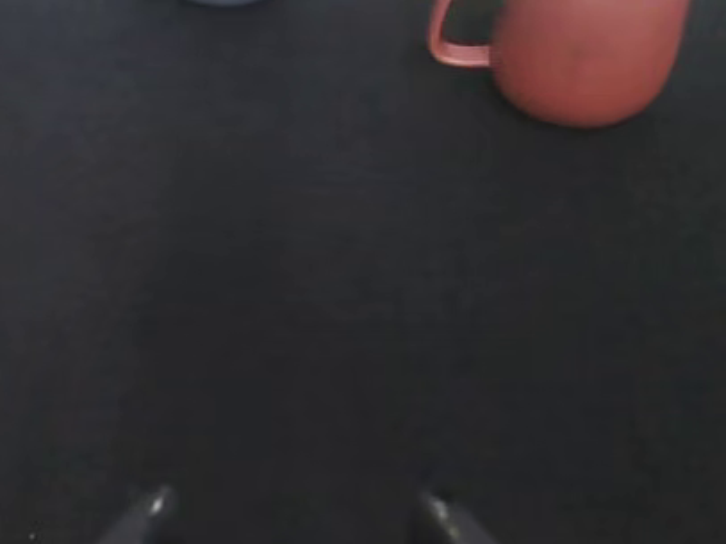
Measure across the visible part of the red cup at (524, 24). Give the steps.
Real span ≈ 11.7 cm
Endpoints: (430, 24), (684, 24)
Span in the image = 684 − 430 = 254 px
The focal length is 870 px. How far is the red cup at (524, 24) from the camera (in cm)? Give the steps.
Distance from the camera = focal length × real span / span in the image = 870 × 11.7 / 254 = 40.1 cm
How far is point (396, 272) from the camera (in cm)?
37.6
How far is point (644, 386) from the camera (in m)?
0.334
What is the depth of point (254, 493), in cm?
30.8
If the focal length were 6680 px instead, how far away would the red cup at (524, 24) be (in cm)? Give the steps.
Distance from the camera = focal length × real span / span in the image = 6680 × 11.7 / 254 = 307.7 cm
